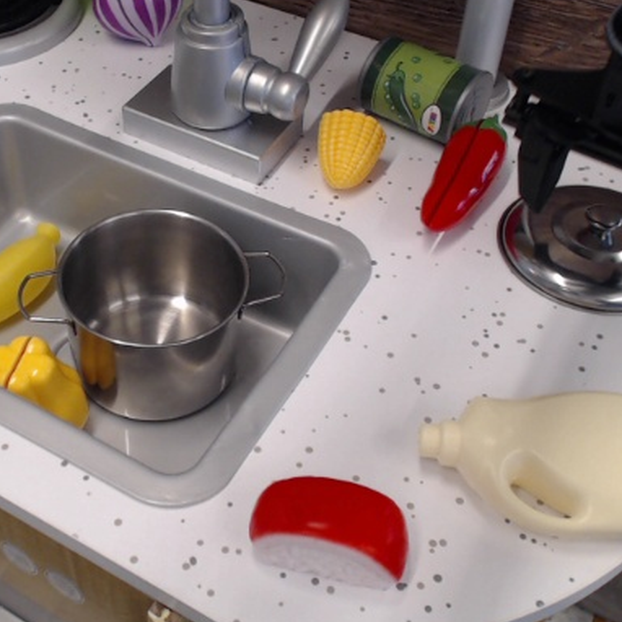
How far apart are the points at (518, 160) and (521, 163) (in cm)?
0.2
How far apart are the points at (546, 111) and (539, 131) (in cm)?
0.9
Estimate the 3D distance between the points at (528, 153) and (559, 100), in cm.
3.1
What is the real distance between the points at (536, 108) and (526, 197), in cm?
5.0
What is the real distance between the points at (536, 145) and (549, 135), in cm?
0.7
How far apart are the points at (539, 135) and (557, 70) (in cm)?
3.0
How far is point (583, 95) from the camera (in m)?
0.43
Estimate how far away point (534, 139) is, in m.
0.44
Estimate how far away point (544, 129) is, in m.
0.44
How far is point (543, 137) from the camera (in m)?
0.44
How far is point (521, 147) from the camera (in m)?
0.45
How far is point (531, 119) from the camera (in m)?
0.44
